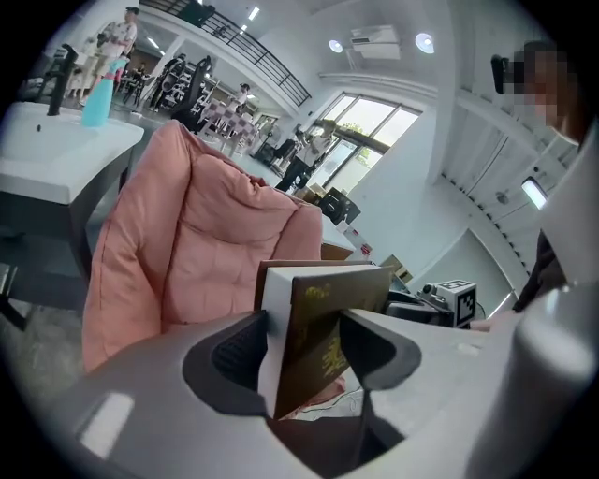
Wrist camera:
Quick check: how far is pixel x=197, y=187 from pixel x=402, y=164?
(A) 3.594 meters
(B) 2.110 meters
A
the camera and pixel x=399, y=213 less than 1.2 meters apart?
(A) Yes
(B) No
B
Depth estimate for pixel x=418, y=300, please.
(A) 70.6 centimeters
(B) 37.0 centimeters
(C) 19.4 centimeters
C
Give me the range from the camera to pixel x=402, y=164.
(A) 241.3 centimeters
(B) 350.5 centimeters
A
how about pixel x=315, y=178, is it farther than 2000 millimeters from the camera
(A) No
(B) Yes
B
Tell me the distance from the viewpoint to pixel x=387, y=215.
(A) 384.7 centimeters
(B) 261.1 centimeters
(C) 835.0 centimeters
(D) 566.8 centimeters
B
